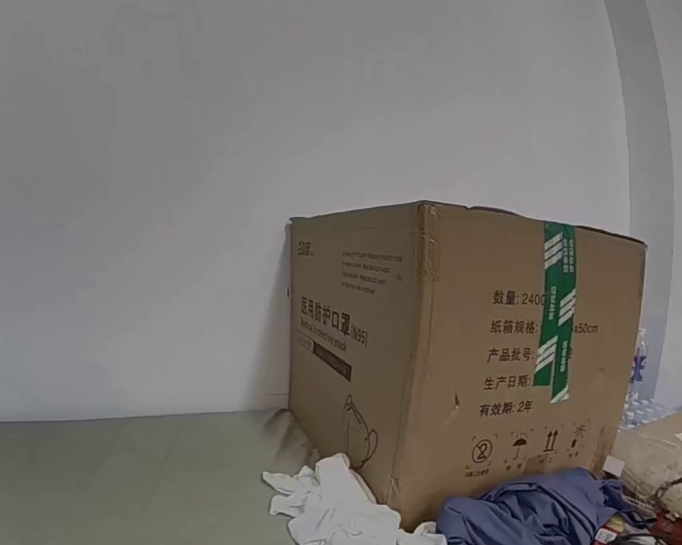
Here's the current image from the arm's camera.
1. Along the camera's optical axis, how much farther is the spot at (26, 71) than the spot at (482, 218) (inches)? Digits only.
10.1
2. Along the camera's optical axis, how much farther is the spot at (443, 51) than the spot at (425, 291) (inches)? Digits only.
27.9
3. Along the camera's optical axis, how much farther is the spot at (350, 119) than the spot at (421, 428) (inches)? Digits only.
23.2
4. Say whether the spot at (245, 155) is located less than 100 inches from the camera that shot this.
yep
